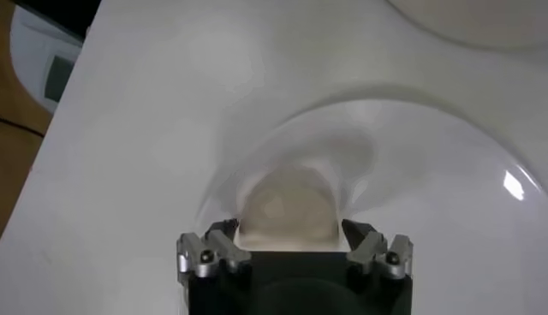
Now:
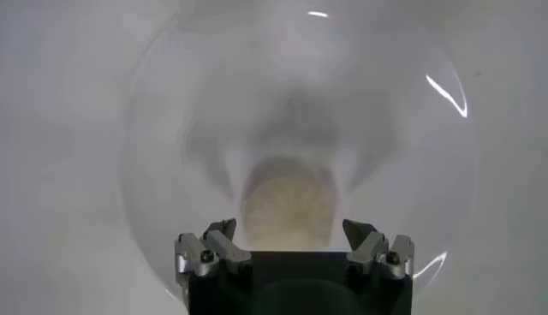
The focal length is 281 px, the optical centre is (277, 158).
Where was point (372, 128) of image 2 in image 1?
[450, 277]
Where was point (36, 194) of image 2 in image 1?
[101, 257]
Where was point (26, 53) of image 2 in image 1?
[132, 123]
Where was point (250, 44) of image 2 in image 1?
[342, 162]
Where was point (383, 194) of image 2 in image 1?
out of view
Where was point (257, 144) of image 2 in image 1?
hidden
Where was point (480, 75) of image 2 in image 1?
out of view
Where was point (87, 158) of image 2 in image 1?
[156, 235]
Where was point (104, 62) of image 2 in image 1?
[197, 145]
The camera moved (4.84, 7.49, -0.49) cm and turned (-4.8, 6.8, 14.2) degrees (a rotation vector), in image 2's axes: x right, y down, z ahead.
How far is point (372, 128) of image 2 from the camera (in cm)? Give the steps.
In image 1: (450, 277)
Lens distortion: small
With the camera's turn undone = (450, 277) rotated by (4.8, -6.8, -14.2) degrees = (422, 206)
Shift in y = 206 - 128 = 78 px
Pixels from centre = 206 - 158 = 48 px
Depth = (focal length × move down - pixels from centre × move ahead) / shift = (281 × 7.49 - 48 × (-0.49)) / 78 = (2104.69 - (-23.52)) / 78 = 2128.21 / 78 = 27.3 cm
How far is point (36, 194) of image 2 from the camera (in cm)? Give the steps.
In image 1: (101, 257)
Lens distortion: small
With the camera's turn undone = (101, 257) rotated by (4.8, -6.8, -14.2) degrees = (87, 284)
Shift in y = 284 - 194 = 90 px
Pixels from centre = 284 - 158 = 126 px
Depth = (focal length × move down - pixels from centre × move ahead) / shift = (281 × 7.49 - 126 × (-0.49)) / 90 = (2104.69 - (-61.74)) / 90 = 2166.43 / 90 = 24.1 cm
